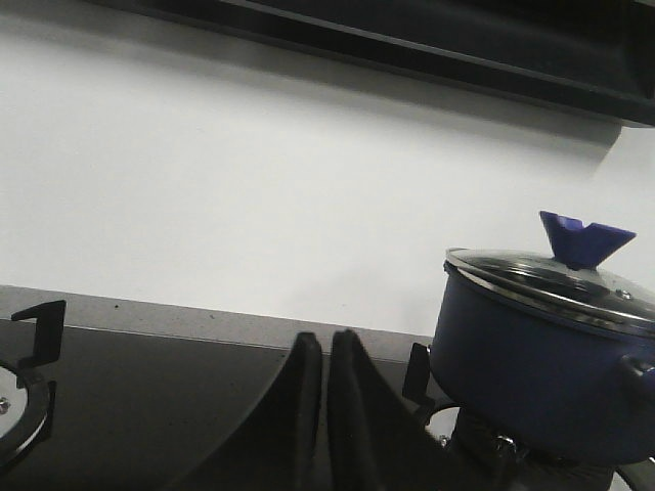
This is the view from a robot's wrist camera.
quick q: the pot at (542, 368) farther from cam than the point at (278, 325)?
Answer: no
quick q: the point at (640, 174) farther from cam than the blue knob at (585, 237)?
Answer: yes
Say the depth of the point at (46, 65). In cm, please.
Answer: 50.8 cm
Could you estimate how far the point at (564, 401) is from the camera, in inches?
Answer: 11.4 in
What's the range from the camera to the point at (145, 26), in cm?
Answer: 51.7 cm
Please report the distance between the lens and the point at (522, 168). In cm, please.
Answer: 61.8 cm
